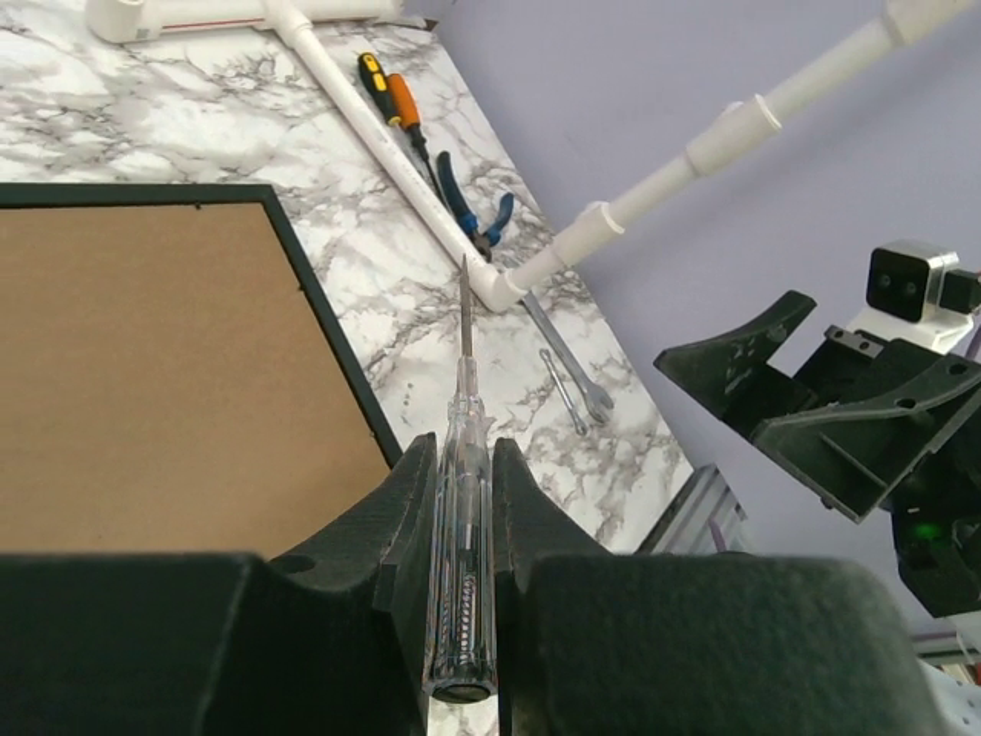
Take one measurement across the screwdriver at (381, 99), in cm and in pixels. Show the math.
Physical span ≈ 8.0 cm
Edge pixels: (363, 55), (393, 125)
Span in pixels = √((393 - 363)² + (125 - 55)²) = 76 px
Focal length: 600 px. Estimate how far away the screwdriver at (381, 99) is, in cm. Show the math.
Depth = focal length × physical span / span in pixels = 600 × 8.0 / 76 = 63.2 cm
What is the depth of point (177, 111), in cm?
49.0
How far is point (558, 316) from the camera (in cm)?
75.1
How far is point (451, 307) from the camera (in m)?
0.621
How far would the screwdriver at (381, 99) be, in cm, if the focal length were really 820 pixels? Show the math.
Depth = focal length × physical span / span in pixels = 820 × 8.0 / 76 = 86.3 cm
